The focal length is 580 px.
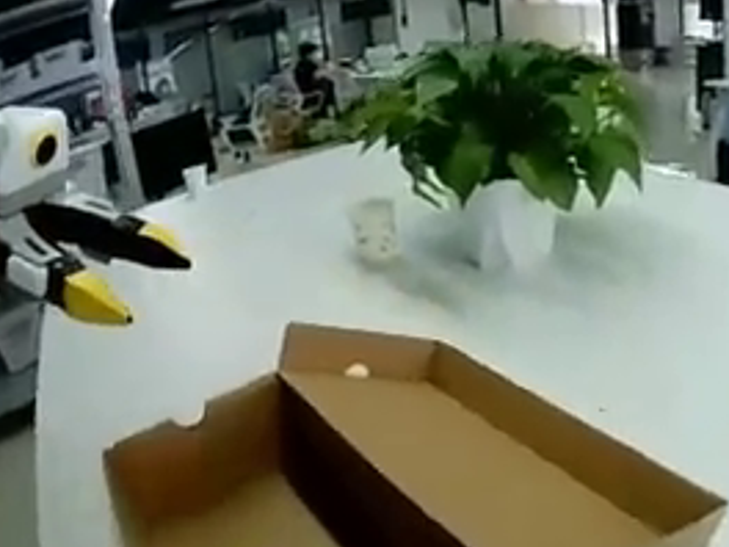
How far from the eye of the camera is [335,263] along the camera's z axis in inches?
34.88

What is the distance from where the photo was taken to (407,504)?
294 millimetres

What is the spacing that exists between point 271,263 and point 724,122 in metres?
3.67

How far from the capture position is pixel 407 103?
2.362ft

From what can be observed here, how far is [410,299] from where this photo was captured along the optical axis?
0.72 meters

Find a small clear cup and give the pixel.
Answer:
(376,233)

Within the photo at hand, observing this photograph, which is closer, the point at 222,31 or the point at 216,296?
the point at 216,296

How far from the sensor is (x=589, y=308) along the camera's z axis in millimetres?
623

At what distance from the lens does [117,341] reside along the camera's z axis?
77.5cm

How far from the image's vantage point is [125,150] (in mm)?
2036

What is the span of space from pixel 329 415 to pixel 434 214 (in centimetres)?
70.1

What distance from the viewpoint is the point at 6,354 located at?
7.064ft

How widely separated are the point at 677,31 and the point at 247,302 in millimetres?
5855

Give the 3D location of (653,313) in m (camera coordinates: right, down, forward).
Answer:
(0.314, 0.043, 0.580)

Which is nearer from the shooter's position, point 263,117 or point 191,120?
point 191,120

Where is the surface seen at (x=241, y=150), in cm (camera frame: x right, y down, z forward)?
(-116.2, -112.4, 523.7)

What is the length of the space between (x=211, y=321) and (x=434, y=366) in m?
0.38

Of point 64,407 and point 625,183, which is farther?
point 625,183

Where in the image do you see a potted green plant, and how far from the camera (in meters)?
[509,147], 0.658 meters
